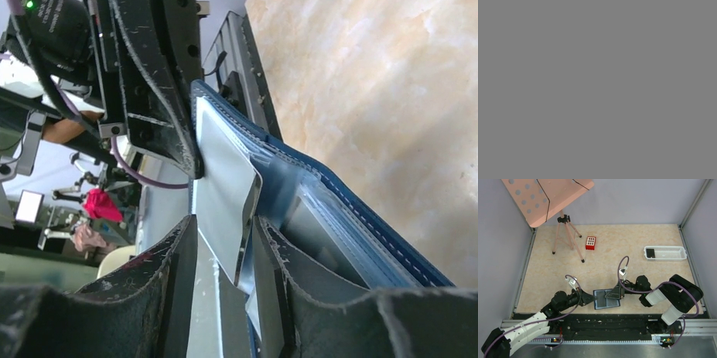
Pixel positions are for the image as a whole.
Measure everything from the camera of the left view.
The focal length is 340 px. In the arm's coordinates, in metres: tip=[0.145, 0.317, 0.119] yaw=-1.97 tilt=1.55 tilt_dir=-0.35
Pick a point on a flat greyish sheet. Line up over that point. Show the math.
Flat greyish sheet: at (223, 181)
Where the gripper would land: (239, 225)
Offset right in the image ~ -0.002 m
Offset up in the image ~ 0.022 m
Image right, in the arm's axes = (cos(yaw), sin(yaw)) = (cos(-1.97), sin(-1.97)) = (-0.389, -0.921)
Image up, in the arm's axes = (-sin(yaw), cos(yaw)) = (0.921, -0.389)
Move = offset right * image right + offset up * image up = -0.002 * (-0.389, -0.921) + 0.022 * (0.921, -0.389) = (0.021, -0.007) m
Target = tip + move = (0.145, 0.317) + (0.021, -0.007) = (0.166, 0.310) m
Distance to move = sqrt(0.021**2 + (-0.007)**2) = 0.022 m
Already lined up (within 0.02 m)? 0.022 >= 0.02, so no
